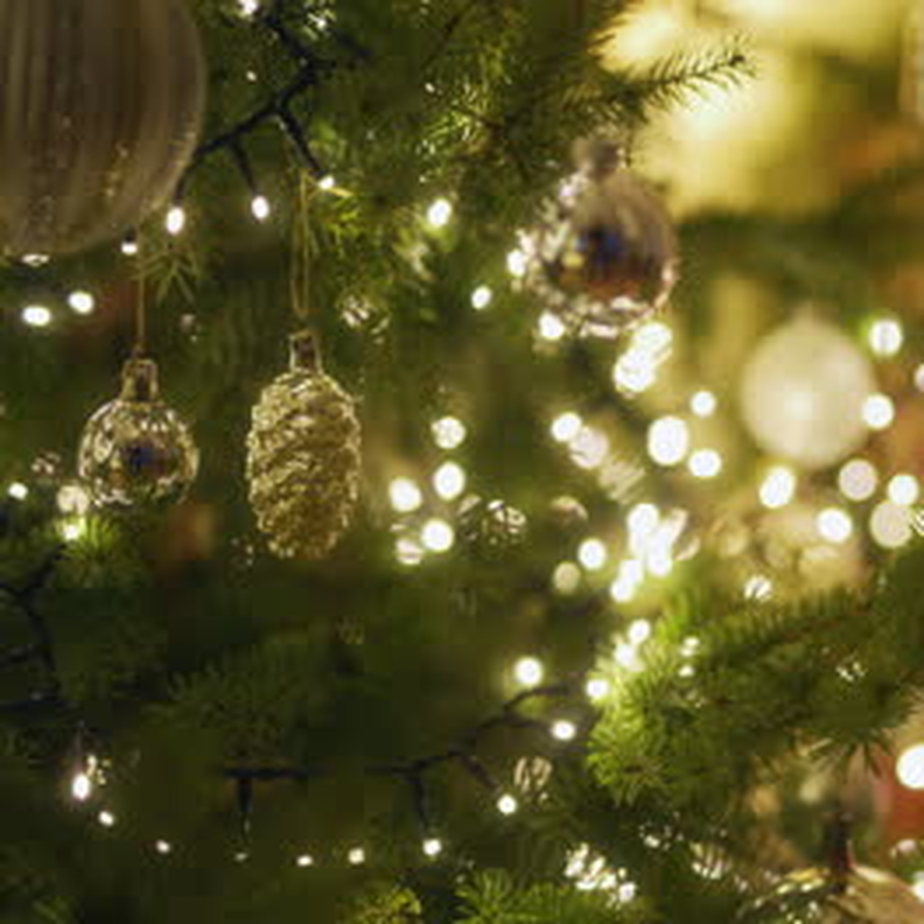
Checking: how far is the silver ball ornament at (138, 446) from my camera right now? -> 95.0 cm
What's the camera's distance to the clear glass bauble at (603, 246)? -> 92.2 cm
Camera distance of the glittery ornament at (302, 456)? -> 95.4 cm
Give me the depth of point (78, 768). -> 98.5 cm
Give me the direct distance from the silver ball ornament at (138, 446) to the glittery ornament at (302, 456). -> 5.7 cm
